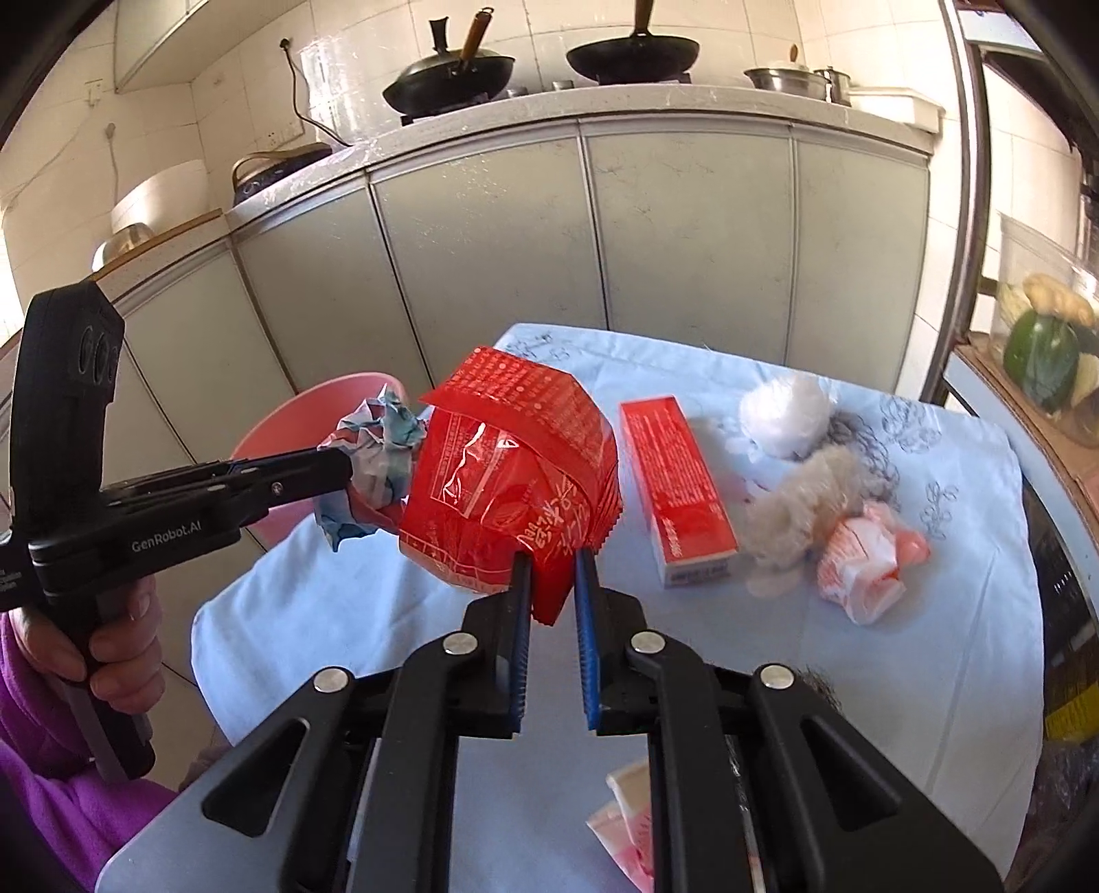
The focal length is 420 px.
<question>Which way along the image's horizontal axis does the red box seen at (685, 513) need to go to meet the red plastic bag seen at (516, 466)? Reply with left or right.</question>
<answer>left</answer>
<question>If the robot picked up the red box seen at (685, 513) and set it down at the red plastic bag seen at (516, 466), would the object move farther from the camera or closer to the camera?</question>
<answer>closer</answer>
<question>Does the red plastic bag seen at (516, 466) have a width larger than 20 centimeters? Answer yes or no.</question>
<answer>no</answer>
